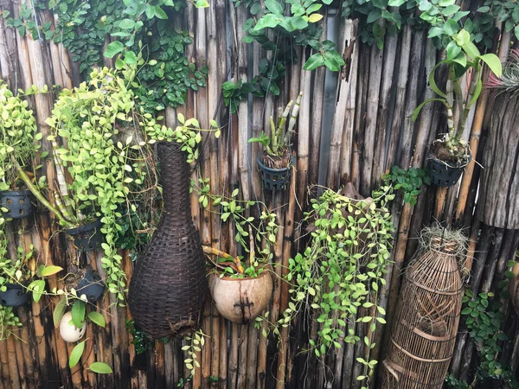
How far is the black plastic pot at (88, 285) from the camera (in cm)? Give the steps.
Opposite edges: (94, 271), (78, 296)
True size ≈ 16.6 cm
Size in the image = √((94 - 78)² + (296 - 271)²) = 30 px
Focal length ≈ 450 px
Depth = focal length · true size / size in the image = 450 · 16.6 / 30 = 249.0 cm
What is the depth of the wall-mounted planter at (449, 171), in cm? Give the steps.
Opposite edges: (427, 163), (467, 163)
True size ≈ 19.1 cm
Size in the image = 467 - 427 = 40 px
Depth = focal length · true size / size in the image = 450 · 19.1 / 40 = 214.9 cm
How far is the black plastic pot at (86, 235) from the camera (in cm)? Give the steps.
Opposite edges: (65, 233), (100, 221)
True size ≈ 18.9 cm
Size in the image = √((100 - 65)² + (233 - 221)²) = 37 px
Depth = focal length · true size / size in the image = 450 · 18.9 / 37 = 229.9 cm
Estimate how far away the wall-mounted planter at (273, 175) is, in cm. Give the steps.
Opposite edges: (257, 162), (295, 162)
True size ≈ 18.3 cm
Size in the image = 295 - 257 = 38 px
Depth = focal length · true size / size in the image = 450 · 18.3 / 38 = 216.7 cm
